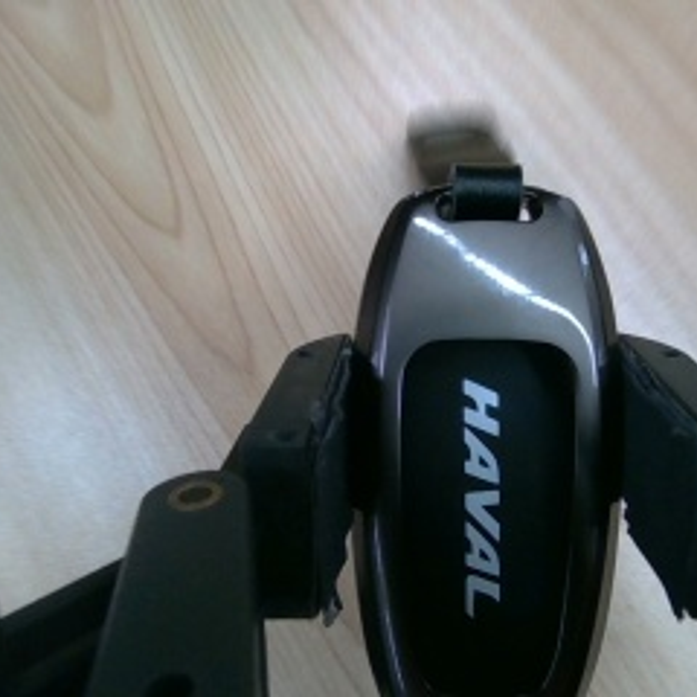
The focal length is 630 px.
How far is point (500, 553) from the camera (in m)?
0.08
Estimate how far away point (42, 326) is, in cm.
15.6
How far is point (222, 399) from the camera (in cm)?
15.2
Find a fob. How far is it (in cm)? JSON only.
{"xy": [486, 480], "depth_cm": 8.2}
